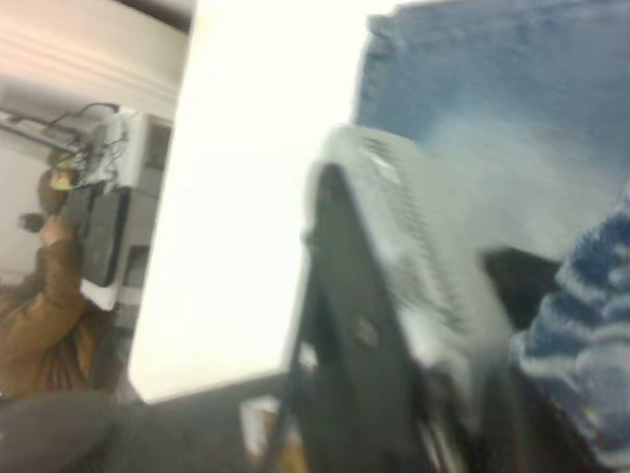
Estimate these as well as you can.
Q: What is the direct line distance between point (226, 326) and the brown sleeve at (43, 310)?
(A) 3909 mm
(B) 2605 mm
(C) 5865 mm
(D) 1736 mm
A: (D) 1736 mm
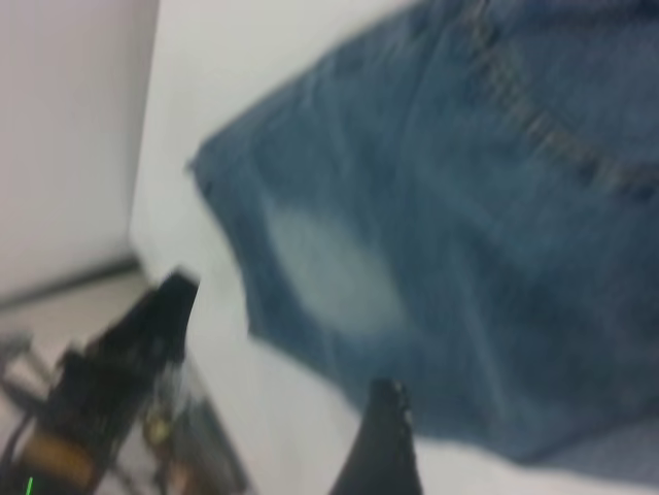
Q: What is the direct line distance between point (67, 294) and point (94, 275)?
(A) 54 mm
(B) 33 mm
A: (A) 54 mm
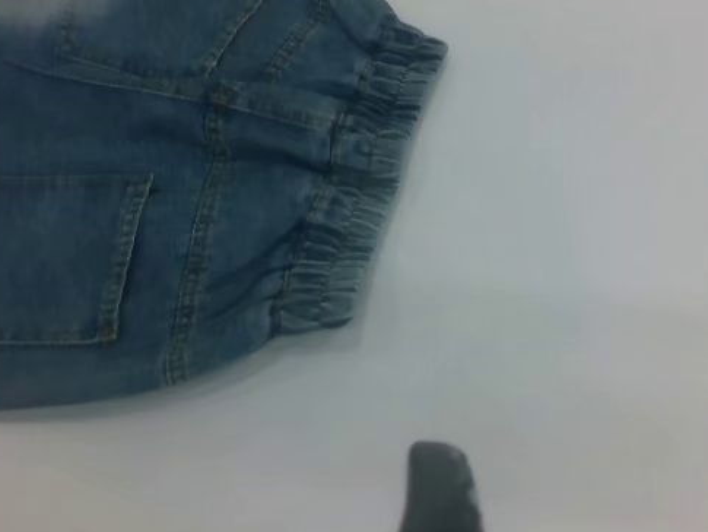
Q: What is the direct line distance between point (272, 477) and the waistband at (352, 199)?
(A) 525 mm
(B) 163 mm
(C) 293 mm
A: (B) 163 mm
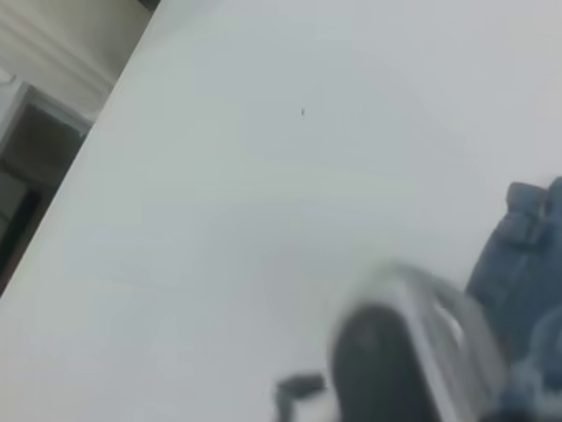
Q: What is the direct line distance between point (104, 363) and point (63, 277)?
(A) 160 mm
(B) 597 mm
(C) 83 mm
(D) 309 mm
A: (A) 160 mm
